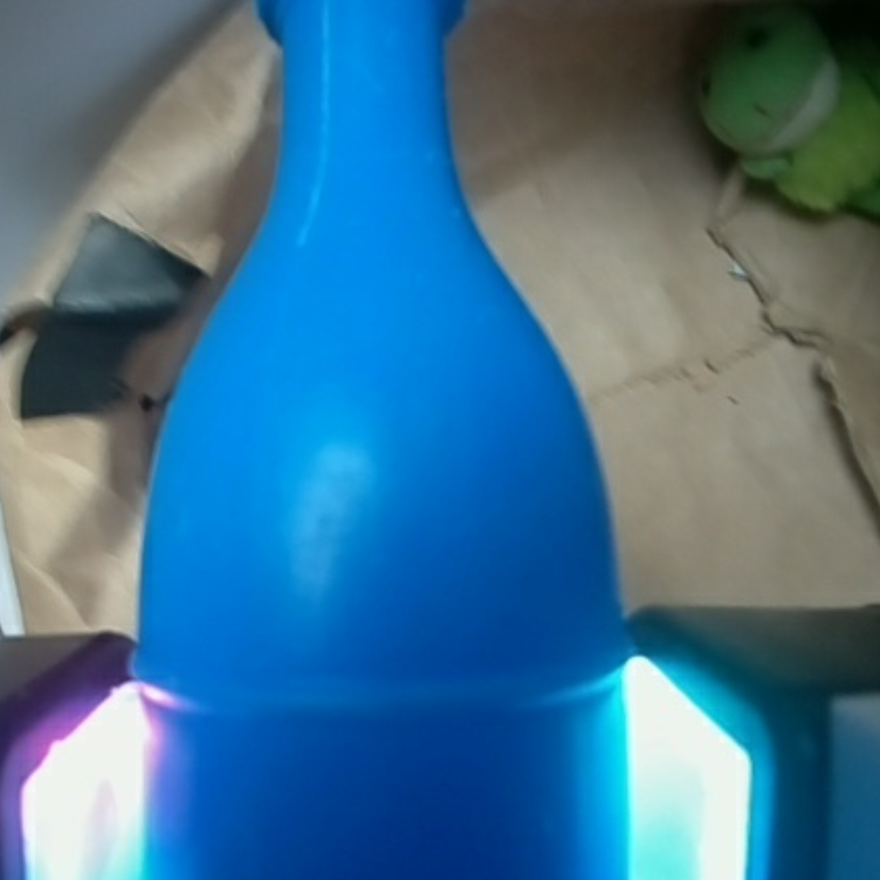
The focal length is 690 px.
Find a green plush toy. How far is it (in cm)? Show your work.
Position in the image: (824, 117)
Edge pixels: (794, 201), (867, 42)
Apparent size = √((867 - 794)² + (201 - 42)²) = 175 px
Actual size ≈ 4.2 cm
Depth = focal length × actual size / apparent size = 690 × 4.2 / 175 = 16.6 cm
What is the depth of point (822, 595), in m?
0.191
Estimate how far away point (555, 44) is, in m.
0.185
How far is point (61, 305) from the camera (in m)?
0.117
